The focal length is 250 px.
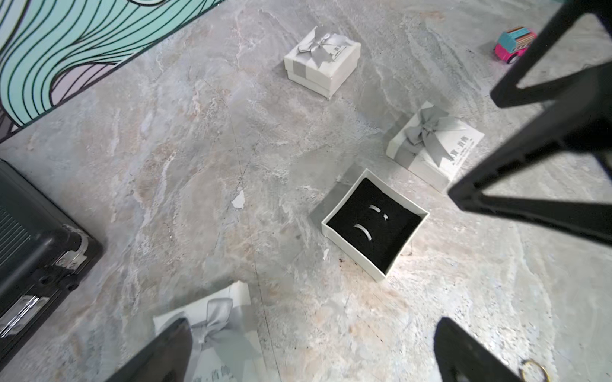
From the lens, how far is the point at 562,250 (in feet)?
0.783

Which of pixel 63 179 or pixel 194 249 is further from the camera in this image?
pixel 63 179

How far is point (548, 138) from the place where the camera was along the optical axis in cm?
9.1

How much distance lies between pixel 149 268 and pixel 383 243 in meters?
0.238

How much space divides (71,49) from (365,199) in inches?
18.88

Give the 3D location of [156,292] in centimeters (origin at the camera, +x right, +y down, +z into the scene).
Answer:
(-14.7, 9.4, 25.5)

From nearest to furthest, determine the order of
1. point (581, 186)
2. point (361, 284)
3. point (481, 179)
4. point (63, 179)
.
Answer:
point (481, 179)
point (361, 284)
point (581, 186)
point (63, 179)

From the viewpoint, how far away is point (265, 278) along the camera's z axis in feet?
0.824

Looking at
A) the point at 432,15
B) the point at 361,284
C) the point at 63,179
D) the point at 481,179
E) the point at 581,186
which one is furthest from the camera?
the point at 432,15

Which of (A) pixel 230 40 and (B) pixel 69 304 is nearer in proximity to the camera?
(B) pixel 69 304

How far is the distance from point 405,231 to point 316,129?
0.160 meters

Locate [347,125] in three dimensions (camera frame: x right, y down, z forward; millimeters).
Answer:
(54, -78, 319)

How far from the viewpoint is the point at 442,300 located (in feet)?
0.758

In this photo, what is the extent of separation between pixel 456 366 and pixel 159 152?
0.353 meters

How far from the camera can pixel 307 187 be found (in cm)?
28.8

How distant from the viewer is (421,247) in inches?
9.92

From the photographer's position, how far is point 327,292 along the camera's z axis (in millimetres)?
242

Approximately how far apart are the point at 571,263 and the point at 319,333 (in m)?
0.248

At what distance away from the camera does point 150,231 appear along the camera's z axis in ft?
0.921

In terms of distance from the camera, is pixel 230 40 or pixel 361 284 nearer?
pixel 361 284

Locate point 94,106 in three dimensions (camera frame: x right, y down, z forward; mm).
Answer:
(-306, -116, 369)

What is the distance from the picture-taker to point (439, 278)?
0.783ft

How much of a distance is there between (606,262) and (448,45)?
30.8 cm
